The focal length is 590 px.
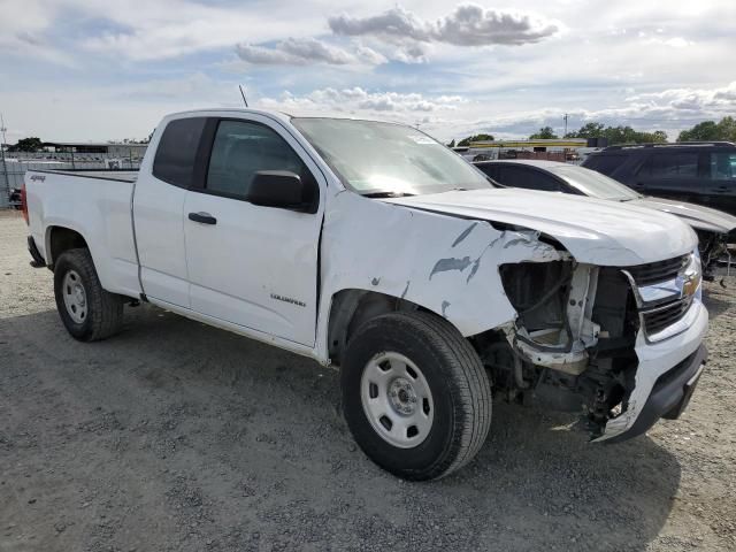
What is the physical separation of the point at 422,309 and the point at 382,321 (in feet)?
0.76

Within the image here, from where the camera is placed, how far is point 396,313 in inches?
121

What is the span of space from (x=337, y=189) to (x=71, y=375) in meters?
2.77

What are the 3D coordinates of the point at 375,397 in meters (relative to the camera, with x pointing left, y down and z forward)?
(-0.04, 0.66, 3.23)

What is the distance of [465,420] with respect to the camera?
2826 mm

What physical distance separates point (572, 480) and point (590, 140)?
1801 inches

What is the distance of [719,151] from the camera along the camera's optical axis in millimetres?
9453

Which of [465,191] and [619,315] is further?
[465,191]

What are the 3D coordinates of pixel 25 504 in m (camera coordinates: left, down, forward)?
(1.70, 1.13, 2.94)

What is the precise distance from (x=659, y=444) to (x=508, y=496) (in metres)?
1.21

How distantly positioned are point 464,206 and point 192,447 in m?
2.11

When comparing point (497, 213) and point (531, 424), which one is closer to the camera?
point (497, 213)

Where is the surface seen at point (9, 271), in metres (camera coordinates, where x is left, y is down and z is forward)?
(5.09, -0.06, 8.41)

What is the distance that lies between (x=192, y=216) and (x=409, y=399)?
77.4 inches

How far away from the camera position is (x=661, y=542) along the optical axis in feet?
8.99

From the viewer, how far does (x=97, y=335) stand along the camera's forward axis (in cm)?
519

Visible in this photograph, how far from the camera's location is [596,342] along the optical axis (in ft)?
9.11

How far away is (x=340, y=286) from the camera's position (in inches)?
127

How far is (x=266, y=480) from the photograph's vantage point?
3166 mm

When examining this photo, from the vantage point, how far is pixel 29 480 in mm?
3141

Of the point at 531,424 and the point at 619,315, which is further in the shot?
the point at 531,424
